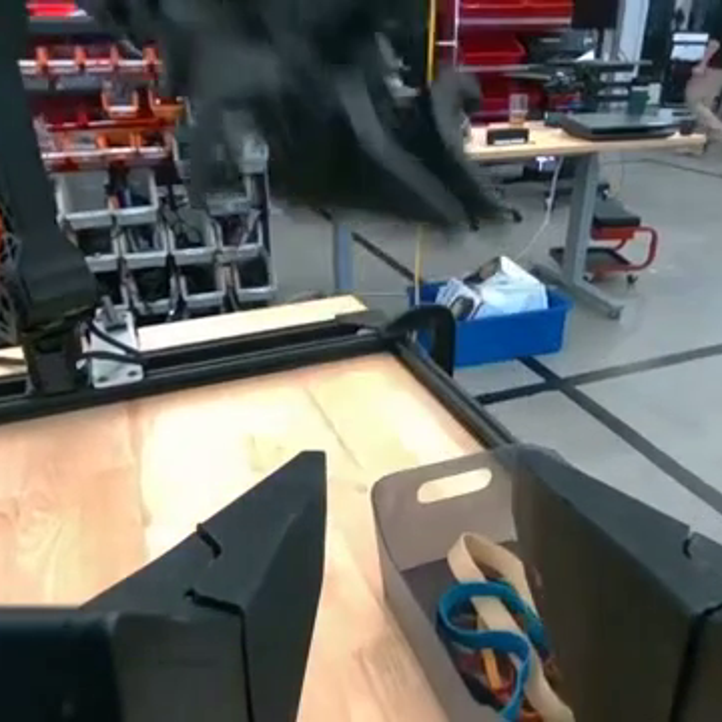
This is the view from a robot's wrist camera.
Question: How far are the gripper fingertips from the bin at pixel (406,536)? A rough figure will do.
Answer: 0.35 meters.

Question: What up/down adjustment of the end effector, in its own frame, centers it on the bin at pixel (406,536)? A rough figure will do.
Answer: Down: 0.21 meters.

